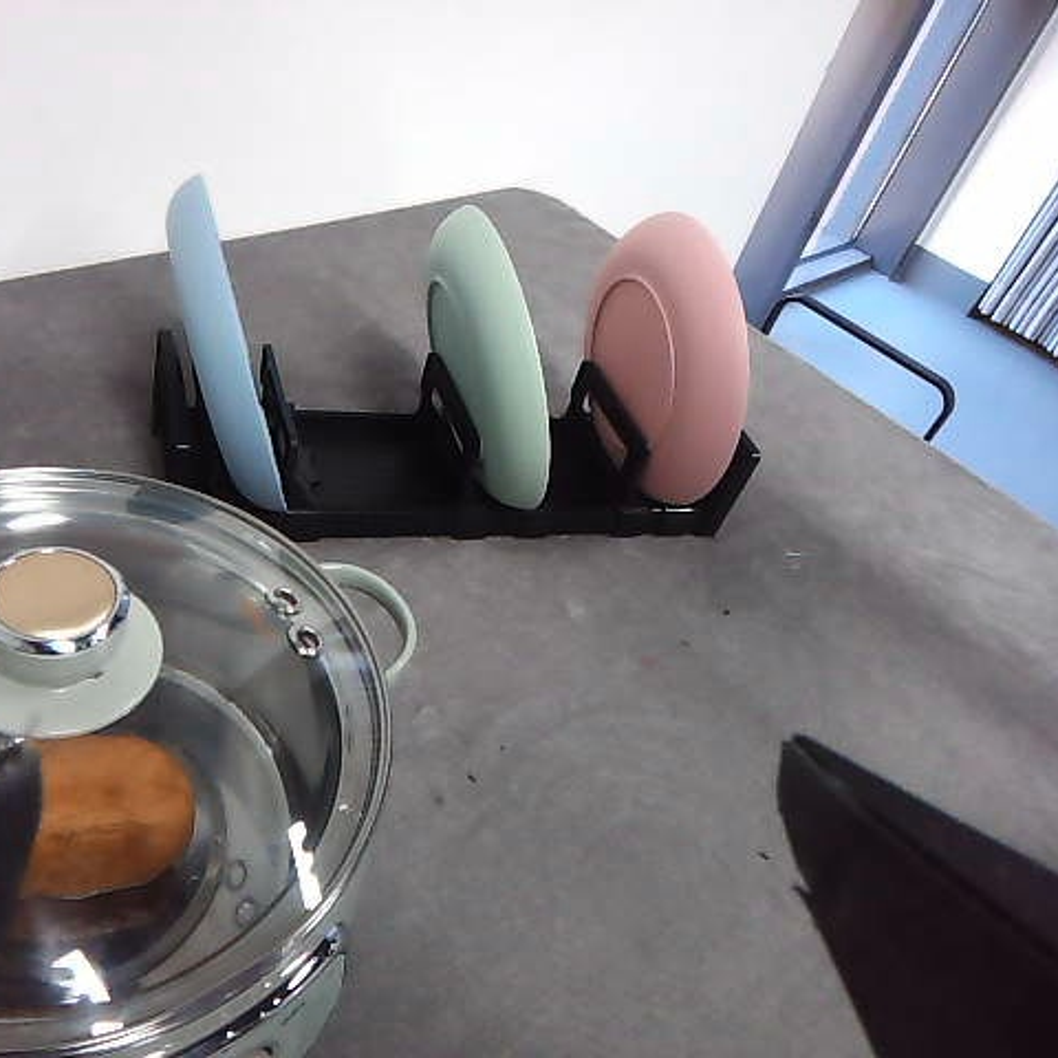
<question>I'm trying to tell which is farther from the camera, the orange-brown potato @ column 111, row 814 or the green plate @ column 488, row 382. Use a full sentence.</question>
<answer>Out of the orange-brown potato @ column 111, row 814 and the green plate @ column 488, row 382, the one further from the camera is the green plate.</answer>
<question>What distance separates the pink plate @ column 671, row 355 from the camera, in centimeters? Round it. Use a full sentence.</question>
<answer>The distance between the lens and the pink plate @ column 671, row 355 is 64 cm.</answer>
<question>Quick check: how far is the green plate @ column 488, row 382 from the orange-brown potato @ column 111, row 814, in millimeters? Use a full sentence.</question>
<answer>The distance from the green plate @ column 488, row 382 to the orange-brown potato @ column 111, row 814 is 334 mm.</answer>
